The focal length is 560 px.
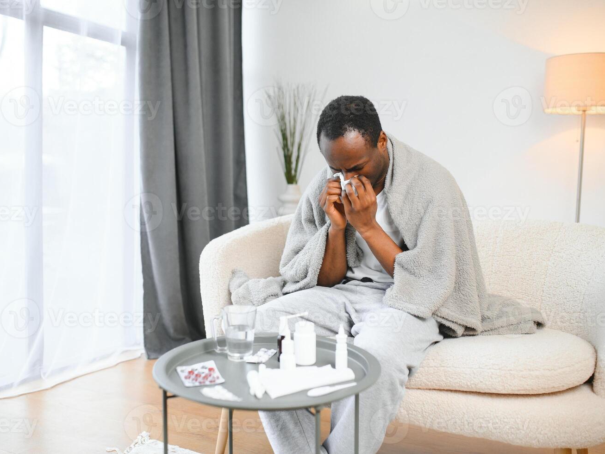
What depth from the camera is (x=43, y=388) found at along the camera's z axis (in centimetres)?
219

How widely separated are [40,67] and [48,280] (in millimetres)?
838

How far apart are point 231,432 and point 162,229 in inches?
57.0

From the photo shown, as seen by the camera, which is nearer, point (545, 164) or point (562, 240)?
point (562, 240)

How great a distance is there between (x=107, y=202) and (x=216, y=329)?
4.48 feet

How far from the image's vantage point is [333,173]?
5.96ft

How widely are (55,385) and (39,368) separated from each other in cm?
10

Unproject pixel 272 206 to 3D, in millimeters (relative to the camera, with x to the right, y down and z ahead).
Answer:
(-170, -116, 3241)

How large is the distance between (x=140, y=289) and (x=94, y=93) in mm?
933

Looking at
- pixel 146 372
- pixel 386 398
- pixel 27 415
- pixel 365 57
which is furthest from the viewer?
pixel 365 57

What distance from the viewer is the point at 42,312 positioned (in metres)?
2.25

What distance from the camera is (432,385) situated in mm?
1436

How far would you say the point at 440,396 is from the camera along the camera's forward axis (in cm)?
143

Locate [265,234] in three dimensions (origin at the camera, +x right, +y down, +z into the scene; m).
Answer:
(-0.13, 0.03, 2.00)

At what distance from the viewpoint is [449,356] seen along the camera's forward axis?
56.6 inches

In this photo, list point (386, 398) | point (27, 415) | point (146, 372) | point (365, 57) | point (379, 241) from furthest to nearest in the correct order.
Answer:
1. point (365, 57)
2. point (146, 372)
3. point (27, 415)
4. point (379, 241)
5. point (386, 398)

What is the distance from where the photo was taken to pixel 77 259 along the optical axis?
7.77 feet

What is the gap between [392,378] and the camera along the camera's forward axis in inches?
50.9

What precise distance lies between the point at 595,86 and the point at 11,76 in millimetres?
2161

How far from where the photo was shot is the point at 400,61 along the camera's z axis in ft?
9.08

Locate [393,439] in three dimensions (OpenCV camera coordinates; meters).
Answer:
(0.30, 0.70, 1.86)

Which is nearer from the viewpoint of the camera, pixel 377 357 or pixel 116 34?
pixel 377 357
